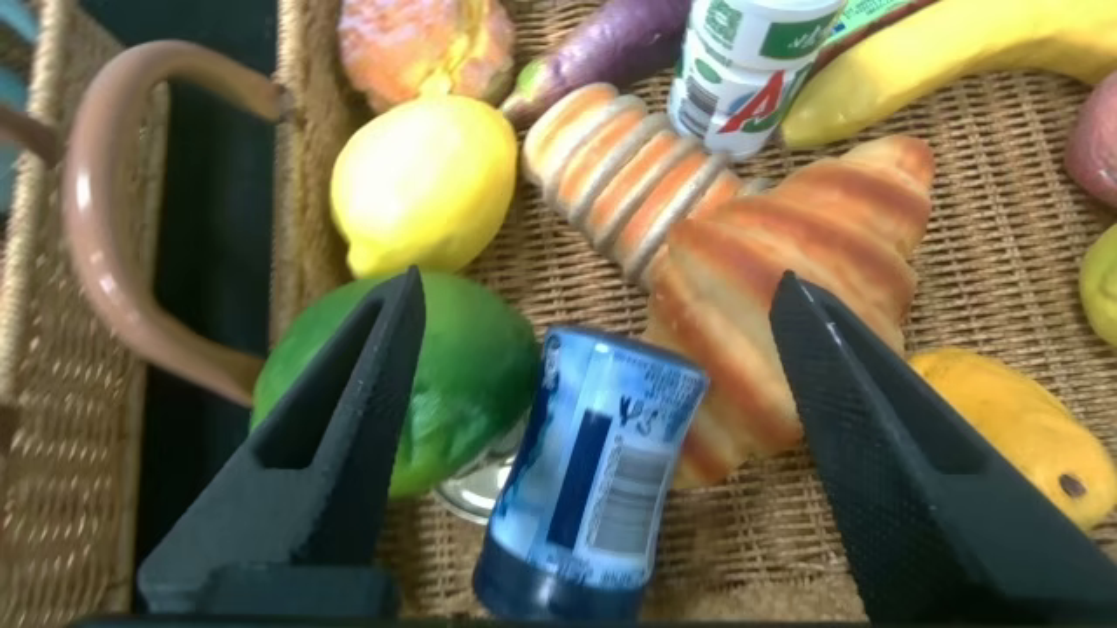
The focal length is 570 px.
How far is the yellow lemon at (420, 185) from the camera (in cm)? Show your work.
Real size ~ 7.2 cm
Opposite edges: (330, 192), (515, 178)
Size in pixels = sqrt((515 - 330)**2 + (192 - 178)**2) = 186 px
Depth = focal length * real size / size in pixels = 570 * 7.2 / 186 = 22.1 cm
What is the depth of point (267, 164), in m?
0.285
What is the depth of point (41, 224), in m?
0.212
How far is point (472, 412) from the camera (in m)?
0.155
